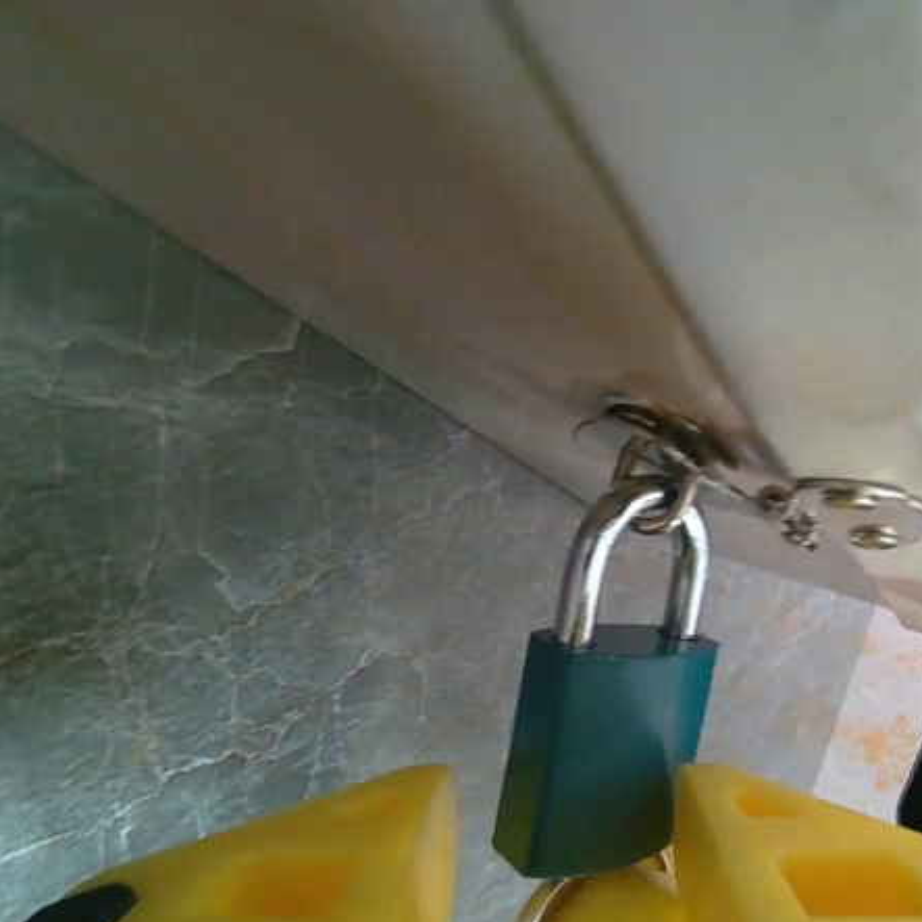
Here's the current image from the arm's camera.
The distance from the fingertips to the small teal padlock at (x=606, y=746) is 0.013 meters.
